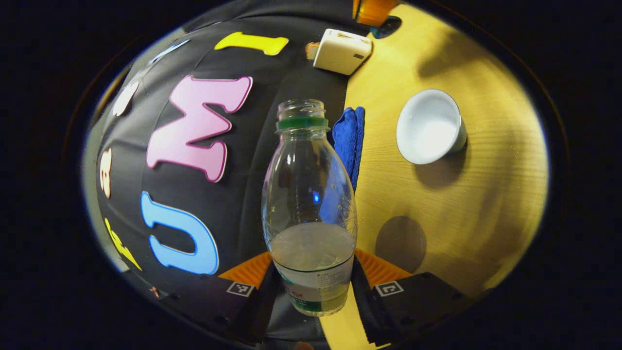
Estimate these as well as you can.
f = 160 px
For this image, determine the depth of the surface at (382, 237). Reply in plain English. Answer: From the lens, the surface at (382, 237) is about 188 millimetres away.
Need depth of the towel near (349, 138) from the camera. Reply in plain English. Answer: In camera coordinates, the towel near (349, 138) has a depth of 350 millimetres.
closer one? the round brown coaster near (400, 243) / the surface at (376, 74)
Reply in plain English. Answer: Of the round brown coaster near (400, 243) and the surface at (376, 74), the camera is closer to the round brown coaster near (400, 243).
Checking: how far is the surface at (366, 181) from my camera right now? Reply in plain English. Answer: The range from the camera to the surface at (366, 181) is 275 millimetres.
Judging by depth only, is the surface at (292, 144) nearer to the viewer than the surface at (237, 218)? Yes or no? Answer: Yes.
